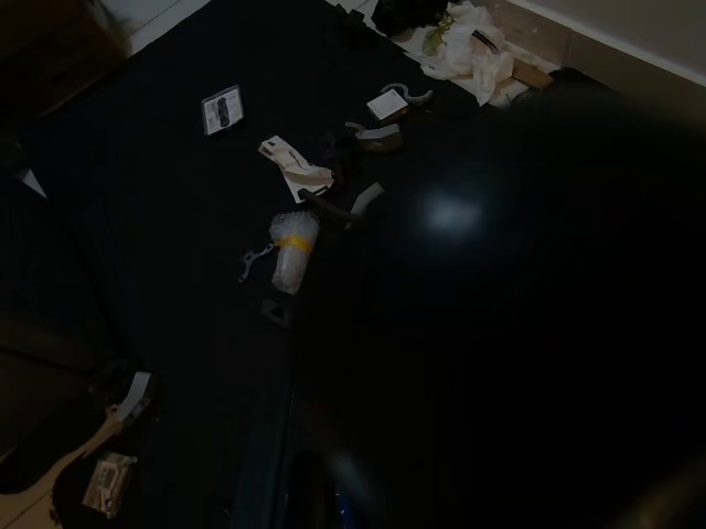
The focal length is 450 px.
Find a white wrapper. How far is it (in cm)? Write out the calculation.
Pixel: (292, 230)
Endpoints: (275, 285), (300, 212)
Size in pixels = sqrt((300 - 275)^2 + (285 - 212)^2) = 77 px
True size ≈ 14.5 cm
Distance = focal length * true size / size in pixels = 450 * 14.5 / 77 = 84.7 cm
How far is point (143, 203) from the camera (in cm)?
102.1
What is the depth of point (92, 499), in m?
0.739
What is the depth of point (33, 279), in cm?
75.7
